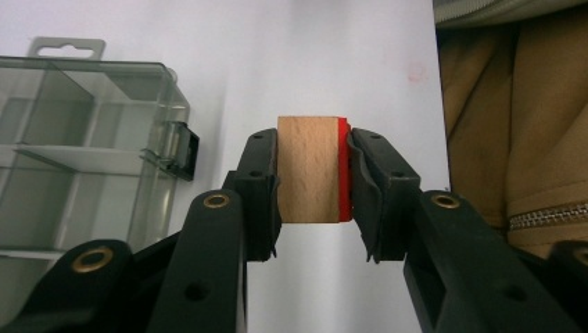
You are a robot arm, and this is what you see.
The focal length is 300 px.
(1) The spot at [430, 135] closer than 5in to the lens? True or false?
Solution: false
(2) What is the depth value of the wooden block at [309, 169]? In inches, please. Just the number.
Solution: 3.5
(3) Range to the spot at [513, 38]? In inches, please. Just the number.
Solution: 9.4
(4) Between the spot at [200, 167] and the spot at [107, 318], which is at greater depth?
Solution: spot at [200, 167]
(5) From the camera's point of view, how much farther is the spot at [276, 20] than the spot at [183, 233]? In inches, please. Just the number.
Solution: 5.8
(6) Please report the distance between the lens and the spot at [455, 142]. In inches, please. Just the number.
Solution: 9.2
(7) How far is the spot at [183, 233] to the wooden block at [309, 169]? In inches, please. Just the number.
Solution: 1.6
